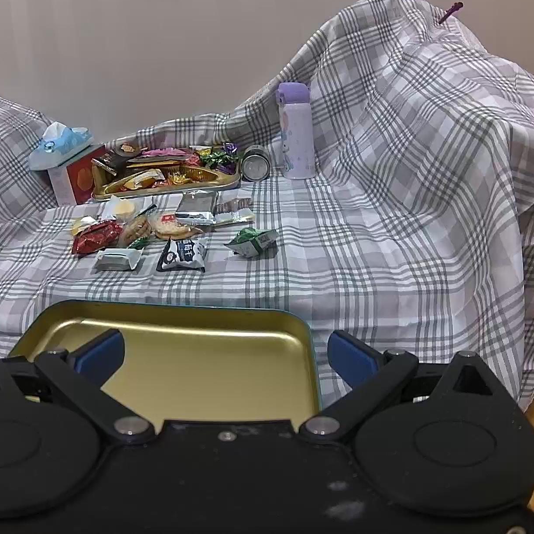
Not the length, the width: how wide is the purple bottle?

About 6.3 cm, judging by the image.

